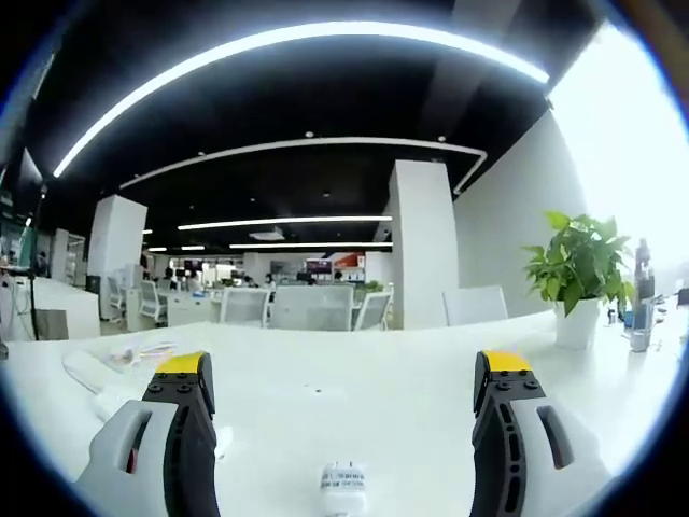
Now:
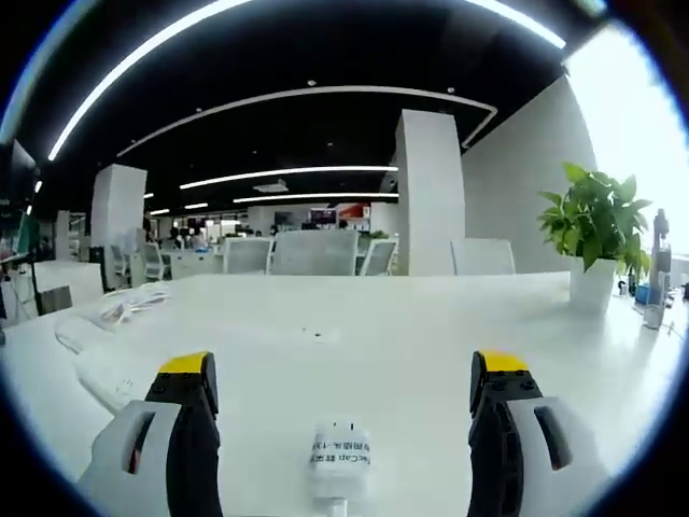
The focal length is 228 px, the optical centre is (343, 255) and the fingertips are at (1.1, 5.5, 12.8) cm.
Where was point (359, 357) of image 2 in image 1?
[356, 408]
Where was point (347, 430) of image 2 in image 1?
[346, 466]
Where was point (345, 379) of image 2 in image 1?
[344, 427]
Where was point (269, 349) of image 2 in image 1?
[274, 402]
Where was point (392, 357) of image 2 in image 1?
[386, 408]
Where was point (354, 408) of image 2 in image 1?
[354, 449]
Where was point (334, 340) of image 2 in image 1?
[333, 394]
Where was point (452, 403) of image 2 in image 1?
[447, 439]
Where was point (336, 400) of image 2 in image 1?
[336, 442]
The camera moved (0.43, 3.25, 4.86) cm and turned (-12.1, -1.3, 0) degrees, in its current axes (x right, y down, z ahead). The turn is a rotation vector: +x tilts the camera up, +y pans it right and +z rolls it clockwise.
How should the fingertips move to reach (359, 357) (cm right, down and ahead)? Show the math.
In image 1: (356, 408)
Lens distortion: too large to triangulate
Depth by eye ≈ 30.5 cm
Right of the camera ≈ 2.3 cm
Down from the camera ≈ 14.6 cm
Offset = (right, down, depth) − fingertips = (2.3, 14.6, 30.5) − (1.1, 5.5, 12.8) = (1.2, 9.1, 17.7) cm
Between the fingers? no
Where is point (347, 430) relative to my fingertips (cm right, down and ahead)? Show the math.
In image 1: (346, 466)
Lens distortion: too large to triangulate
Depth by eye ≈ 11.9 cm
Right of the camera ≈ 0.3 cm
Down from the camera ≈ 11.6 cm
Offset = (right, down, depth) − fingertips = (0.3, 11.6, 11.9) − (1.1, 5.5, 12.8) = (-0.8, 6.1, -0.9) cm
Between the fingers? no
